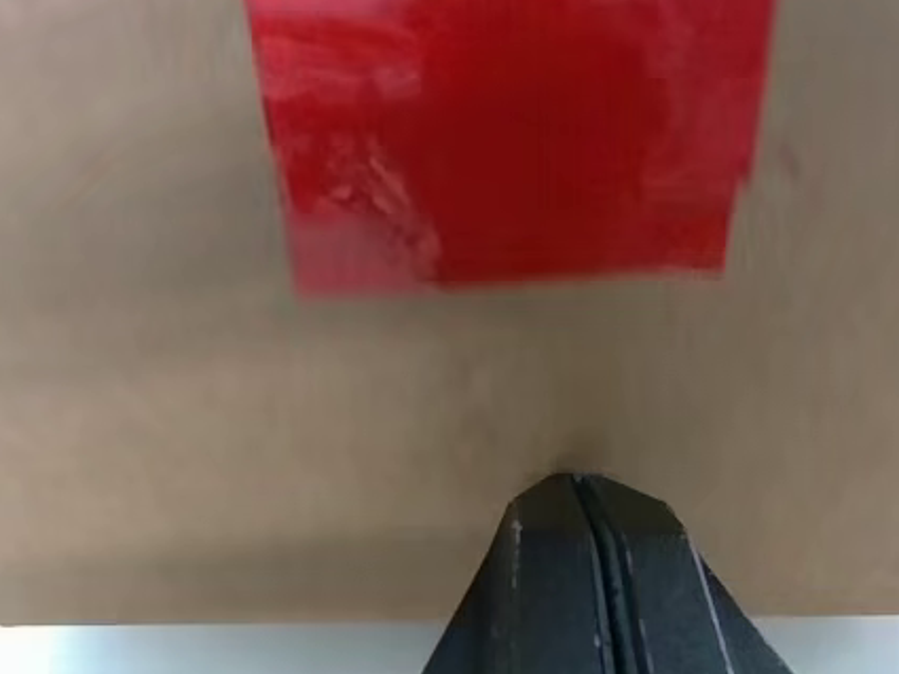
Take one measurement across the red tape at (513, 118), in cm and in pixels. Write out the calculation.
Actual size ≈ 4.1 cm
Edge pixels: (265, 118), (758, 118)
Apparent size = 758 - 265 = 493 px
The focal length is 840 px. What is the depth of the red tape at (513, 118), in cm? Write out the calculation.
Distance = focal length × actual size / apparent size = 840 × 4.1 / 493 = 7.0 cm
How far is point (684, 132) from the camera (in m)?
0.070
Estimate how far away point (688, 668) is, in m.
0.063
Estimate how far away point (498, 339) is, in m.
0.082
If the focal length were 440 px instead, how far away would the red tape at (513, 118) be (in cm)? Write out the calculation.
Distance = focal length × actual size / apparent size = 440 × 4.1 / 493 = 3.7 cm
